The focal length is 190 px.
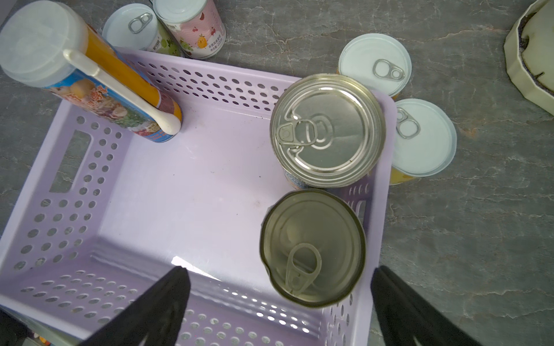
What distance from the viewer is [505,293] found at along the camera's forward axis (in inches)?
8.33

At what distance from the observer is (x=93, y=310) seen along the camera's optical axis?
0.626 ft

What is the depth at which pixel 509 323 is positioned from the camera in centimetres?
20.7

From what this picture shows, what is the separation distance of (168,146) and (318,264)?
0.816ft

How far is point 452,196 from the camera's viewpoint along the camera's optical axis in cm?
23.4

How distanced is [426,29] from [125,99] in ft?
1.288

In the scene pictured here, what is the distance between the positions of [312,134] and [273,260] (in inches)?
3.51

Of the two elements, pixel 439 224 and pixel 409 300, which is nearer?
pixel 409 300

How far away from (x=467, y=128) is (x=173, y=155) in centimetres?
39.0

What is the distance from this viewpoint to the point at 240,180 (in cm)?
25.7

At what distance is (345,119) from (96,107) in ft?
0.747

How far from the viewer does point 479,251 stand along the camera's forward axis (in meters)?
0.221

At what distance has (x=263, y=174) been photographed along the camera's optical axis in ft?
0.835

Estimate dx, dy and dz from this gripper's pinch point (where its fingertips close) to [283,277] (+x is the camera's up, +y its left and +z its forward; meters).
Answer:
(-0.018, -0.003, 0.036)

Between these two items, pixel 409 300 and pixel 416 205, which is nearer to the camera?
pixel 409 300

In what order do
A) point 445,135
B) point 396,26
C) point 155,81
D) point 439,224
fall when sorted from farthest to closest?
point 396,26 → point 155,81 → point 439,224 → point 445,135

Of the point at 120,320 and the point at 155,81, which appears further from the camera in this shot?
the point at 155,81

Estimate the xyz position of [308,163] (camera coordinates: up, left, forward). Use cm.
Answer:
(0.3, -2.2, 14.2)

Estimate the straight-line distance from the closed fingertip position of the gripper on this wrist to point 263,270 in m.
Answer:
0.154

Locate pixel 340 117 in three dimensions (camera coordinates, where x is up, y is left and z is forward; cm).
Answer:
(3.6, -4.7, 14.6)

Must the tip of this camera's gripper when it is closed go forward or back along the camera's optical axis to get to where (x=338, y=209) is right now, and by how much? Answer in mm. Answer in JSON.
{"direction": "forward", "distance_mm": 42}

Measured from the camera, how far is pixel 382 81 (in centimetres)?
20.3

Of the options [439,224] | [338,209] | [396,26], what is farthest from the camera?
[396,26]

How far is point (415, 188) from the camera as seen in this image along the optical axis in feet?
0.785

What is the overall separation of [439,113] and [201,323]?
311 millimetres

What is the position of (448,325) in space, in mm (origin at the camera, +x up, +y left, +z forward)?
(-46, -54, 61)

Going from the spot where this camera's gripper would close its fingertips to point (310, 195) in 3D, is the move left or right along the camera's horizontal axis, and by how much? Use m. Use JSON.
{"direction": "right", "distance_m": 0.024}
